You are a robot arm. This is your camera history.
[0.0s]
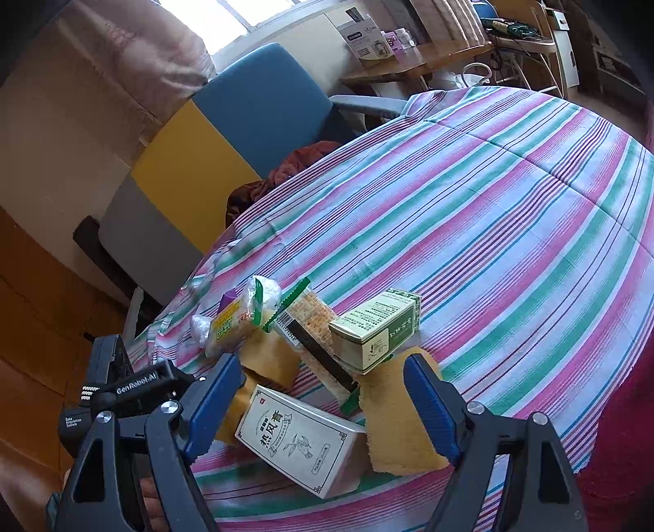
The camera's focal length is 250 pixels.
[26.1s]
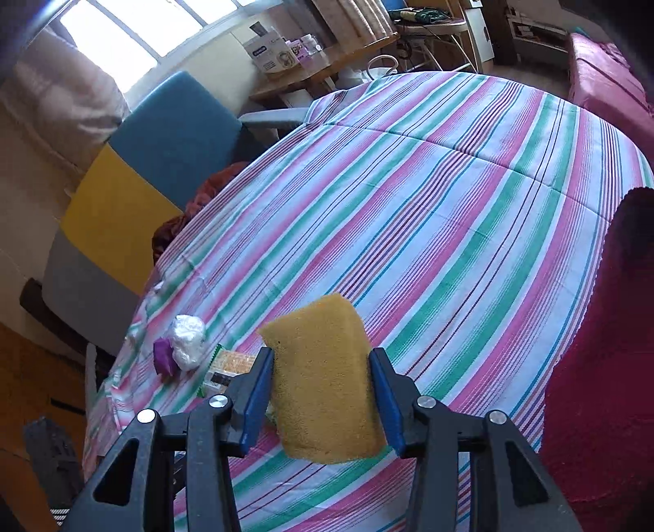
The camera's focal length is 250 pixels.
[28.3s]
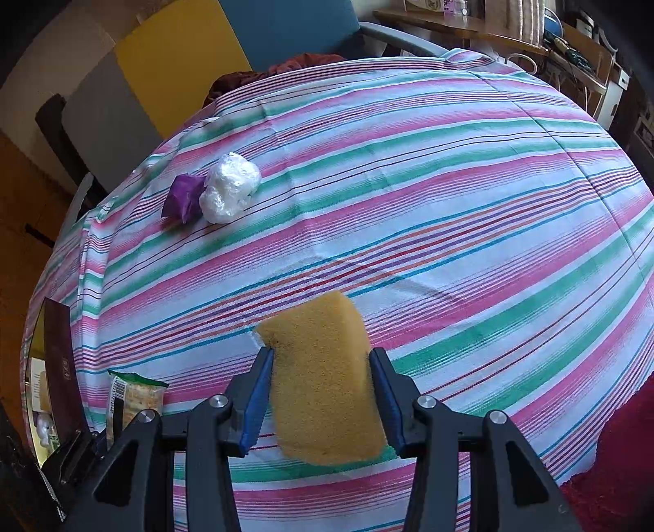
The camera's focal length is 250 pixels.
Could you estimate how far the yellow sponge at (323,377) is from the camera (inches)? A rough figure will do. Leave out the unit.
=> 4
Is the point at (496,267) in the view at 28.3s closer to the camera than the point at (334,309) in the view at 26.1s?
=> No
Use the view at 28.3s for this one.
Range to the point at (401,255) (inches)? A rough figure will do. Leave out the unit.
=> 6
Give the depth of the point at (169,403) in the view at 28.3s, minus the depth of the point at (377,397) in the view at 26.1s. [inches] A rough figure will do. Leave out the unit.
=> 2
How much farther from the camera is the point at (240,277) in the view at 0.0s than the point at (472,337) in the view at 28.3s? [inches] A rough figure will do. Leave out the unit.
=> 10
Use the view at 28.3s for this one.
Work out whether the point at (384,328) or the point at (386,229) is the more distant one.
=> point at (386,229)
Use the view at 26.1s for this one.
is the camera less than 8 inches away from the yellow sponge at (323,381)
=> Yes
